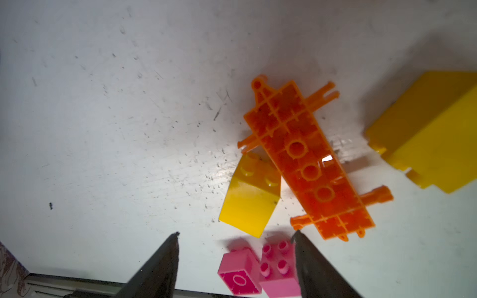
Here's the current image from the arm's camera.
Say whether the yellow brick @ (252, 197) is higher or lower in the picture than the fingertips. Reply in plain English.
The yellow brick @ (252, 197) is higher in the picture.
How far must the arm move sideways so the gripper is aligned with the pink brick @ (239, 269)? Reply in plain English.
Seen from the wrist camera, the pink brick @ (239, 269) is offset from the fingertips by 0.3 cm to the right.
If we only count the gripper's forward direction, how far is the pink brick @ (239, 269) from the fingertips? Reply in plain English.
For the fingertips to be even with the pink brick @ (239, 269), the arm must advance 2.5 cm.
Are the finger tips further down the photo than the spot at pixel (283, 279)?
No.
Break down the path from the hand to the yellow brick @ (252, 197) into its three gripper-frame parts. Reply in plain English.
From the current fingertip position, the yellow brick @ (252, 197) is reached by moving 1.1 cm to the right, 1.3 cm up and 1.9 cm forward.
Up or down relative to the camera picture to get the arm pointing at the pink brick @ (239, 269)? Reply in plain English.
In my own camera frame, to point at the pink brick @ (239, 269) I have to go down.
